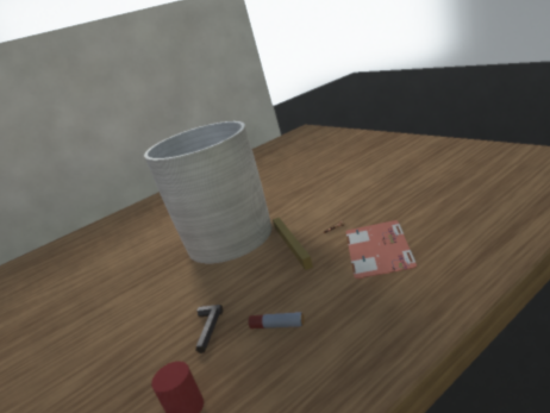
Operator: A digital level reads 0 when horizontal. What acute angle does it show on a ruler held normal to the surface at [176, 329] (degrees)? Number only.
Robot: 90
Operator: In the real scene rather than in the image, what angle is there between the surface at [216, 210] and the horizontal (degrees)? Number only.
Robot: 88
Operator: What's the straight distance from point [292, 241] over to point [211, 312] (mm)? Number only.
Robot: 111
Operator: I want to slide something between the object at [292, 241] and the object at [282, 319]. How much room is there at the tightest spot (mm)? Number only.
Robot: 68
